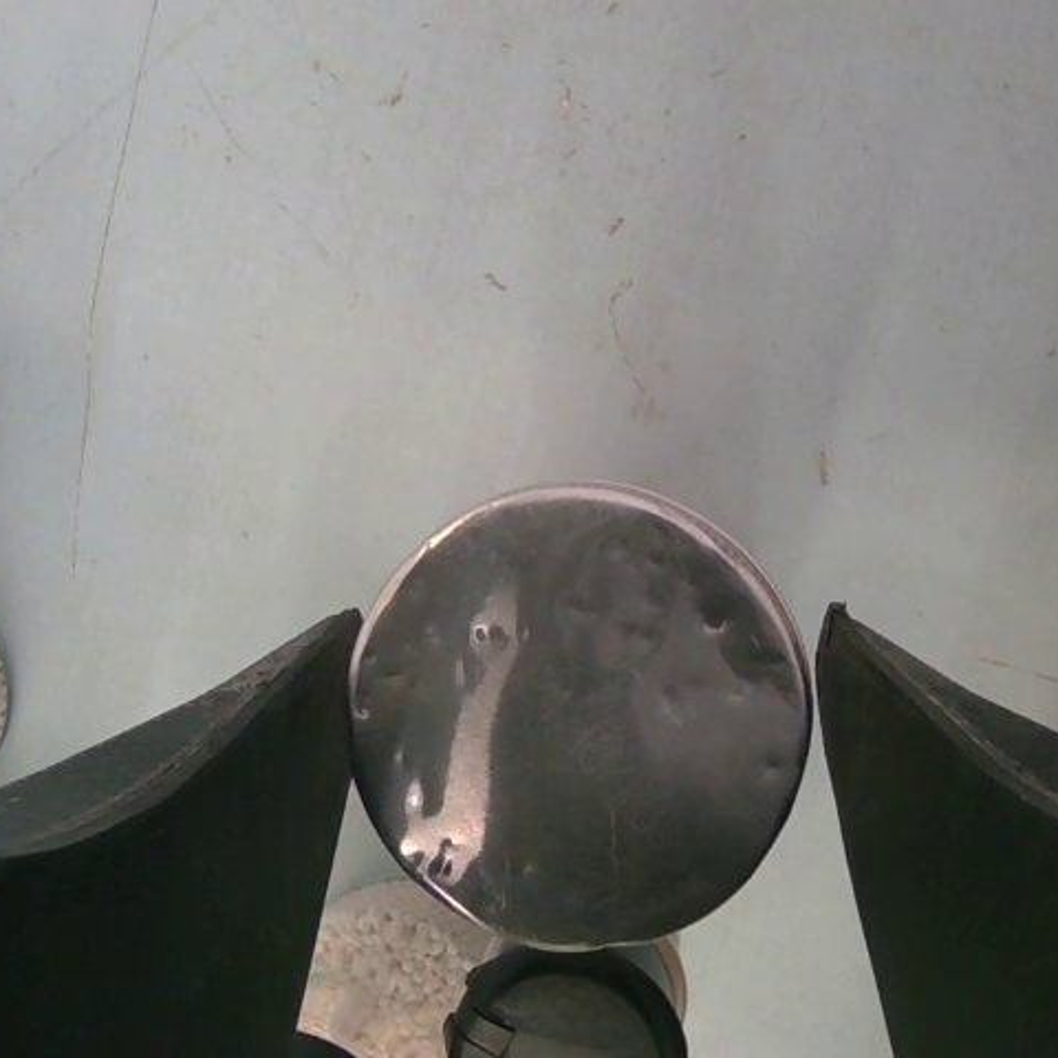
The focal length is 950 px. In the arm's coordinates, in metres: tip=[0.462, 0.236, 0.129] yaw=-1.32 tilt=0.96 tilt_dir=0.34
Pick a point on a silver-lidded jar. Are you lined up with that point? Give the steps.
Silver-lidded jar: pixel (583, 710)
Where the gripper would land if lowered straight down: (588, 636)
Error right in the image ≈ 0.004 m
Error up in the image ≈ -0.007 m
Image right, in the arm's axes = (cos(yaw), sin(yaw)) = (cos(-1.32), sin(-1.32)) = (0.248, -0.969)
Image up, in the arm's axes = (-sin(yaw), cos(yaw)) = (0.969, 0.248)
Move = error right × image right + error up × image up = 0.004 × (0.248, -0.969) + (-0.007) × (0.969, 0.248) = (-0.006, -0.006) m
Goal = tip + move = (0.462, 0.236) + (-0.006, -0.006) = (0.456, 0.230) m
Length of the move = √((-0.006)² + (-0.006)²) = 0.008 m
Lined up (within 0.02 m)? 0.008 < 0.02, so yes
